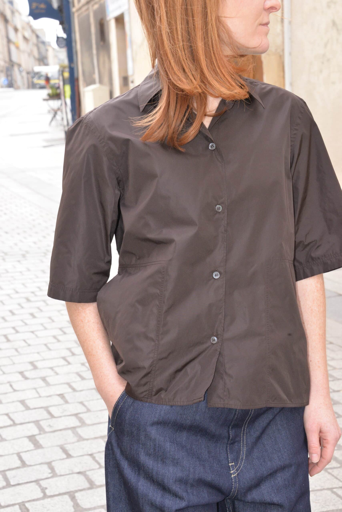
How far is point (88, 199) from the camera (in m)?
1.819
